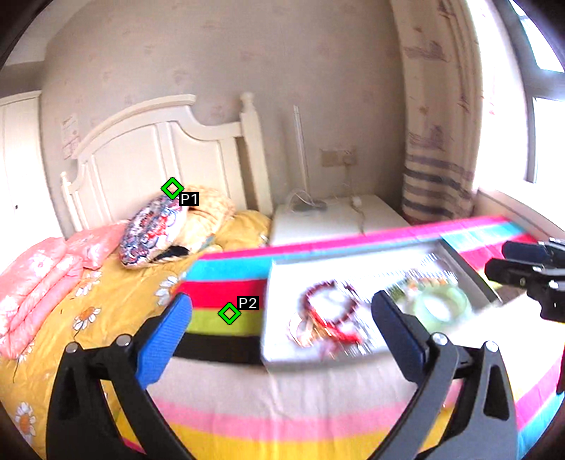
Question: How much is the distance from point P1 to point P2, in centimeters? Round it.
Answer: I get 95 centimeters.

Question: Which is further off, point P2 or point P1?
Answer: Point P1 is further.

